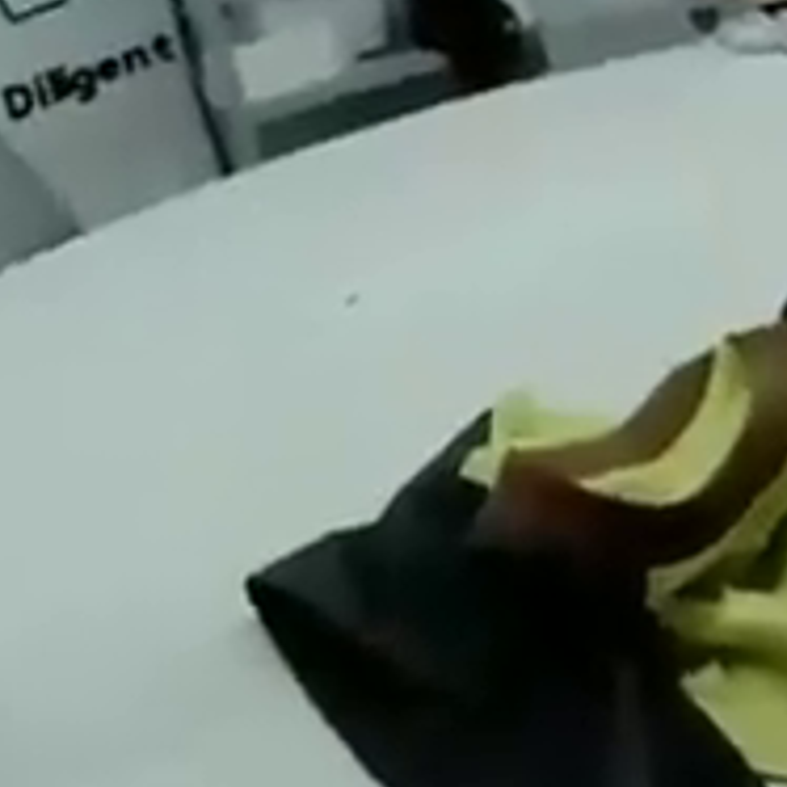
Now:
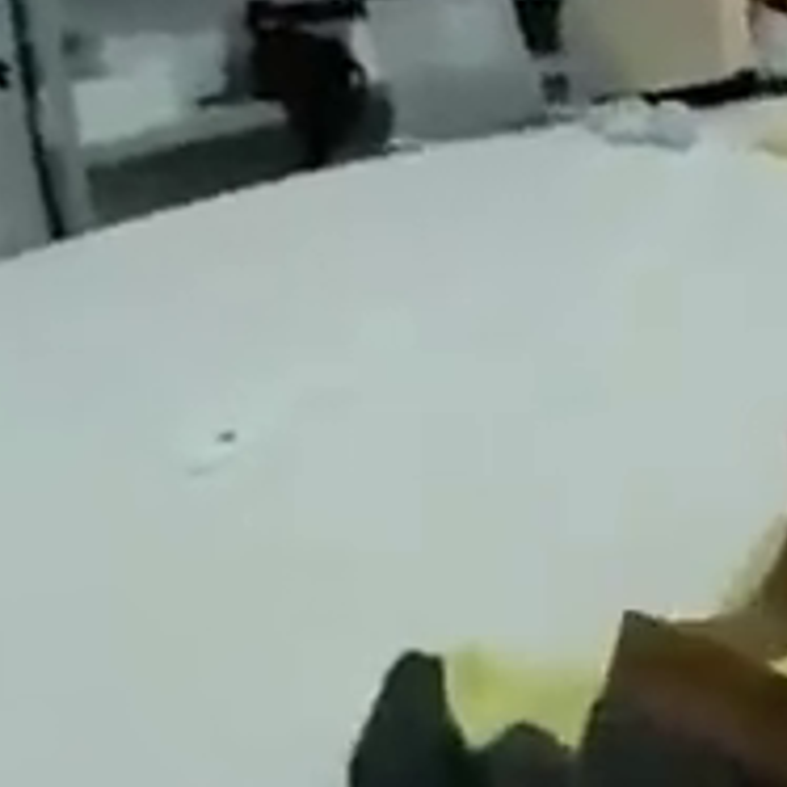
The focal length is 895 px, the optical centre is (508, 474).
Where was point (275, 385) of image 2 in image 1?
[399, 262]
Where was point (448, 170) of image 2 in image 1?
[582, 86]
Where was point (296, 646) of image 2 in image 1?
[384, 437]
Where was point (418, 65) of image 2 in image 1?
[568, 6]
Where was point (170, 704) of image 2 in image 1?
[275, 484]
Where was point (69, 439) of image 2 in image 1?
[220, 319]
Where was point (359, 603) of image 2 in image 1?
[441, 404]
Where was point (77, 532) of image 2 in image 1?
[219, 380]
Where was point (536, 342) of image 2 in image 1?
[631, 212]
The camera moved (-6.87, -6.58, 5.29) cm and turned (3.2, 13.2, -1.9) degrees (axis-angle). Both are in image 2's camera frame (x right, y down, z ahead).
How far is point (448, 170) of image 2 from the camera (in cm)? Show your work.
In image 1: (582, 86)
Lens distortion: too large to triangulate
Depth ~ 103.6 cm
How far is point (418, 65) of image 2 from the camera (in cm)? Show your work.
In image 1: (568, 6)
Lens distortion: too large to triangulate
Depth ~ 195.9 cm
